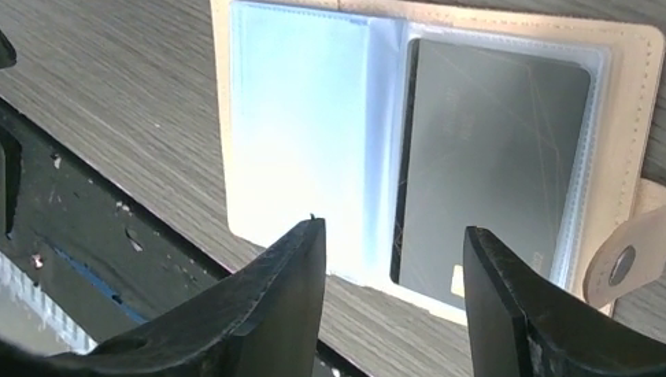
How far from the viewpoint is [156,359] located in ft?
0.224

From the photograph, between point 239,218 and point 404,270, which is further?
point 239,218

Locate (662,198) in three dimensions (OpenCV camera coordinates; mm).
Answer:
(89, 3, 151)

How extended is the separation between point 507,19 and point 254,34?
9.3 cm

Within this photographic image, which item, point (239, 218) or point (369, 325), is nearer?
point (369, 325)

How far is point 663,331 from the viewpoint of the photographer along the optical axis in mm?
163

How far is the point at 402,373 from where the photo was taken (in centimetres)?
23.2

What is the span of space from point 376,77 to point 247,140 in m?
0.067

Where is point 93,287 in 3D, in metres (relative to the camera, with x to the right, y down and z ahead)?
(-0.131, 0.054, 0.347)

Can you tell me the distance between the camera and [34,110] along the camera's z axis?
1.108 feet

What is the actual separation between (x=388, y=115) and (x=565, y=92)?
57 mm

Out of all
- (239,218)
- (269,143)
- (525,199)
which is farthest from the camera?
(239,218)

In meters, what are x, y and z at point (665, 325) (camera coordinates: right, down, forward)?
(0.096, 0.040, 0.163)

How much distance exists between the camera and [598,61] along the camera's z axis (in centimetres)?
15.1

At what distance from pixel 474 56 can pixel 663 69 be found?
5.1cm

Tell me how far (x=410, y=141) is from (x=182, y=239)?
0.494 ft

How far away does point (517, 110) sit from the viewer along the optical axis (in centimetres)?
16.5

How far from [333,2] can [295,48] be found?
2.1 centimetres

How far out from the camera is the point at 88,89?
0.301 m

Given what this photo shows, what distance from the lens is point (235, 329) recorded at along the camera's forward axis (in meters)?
0.083

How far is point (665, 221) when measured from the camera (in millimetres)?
146

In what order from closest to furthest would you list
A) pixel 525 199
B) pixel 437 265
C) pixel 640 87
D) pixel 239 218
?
1. pixel 640 87
2. pixel 525 199
3. pixel 437 265
4. pixel 239 218

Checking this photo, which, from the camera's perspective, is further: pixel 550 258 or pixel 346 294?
pixel 346 294
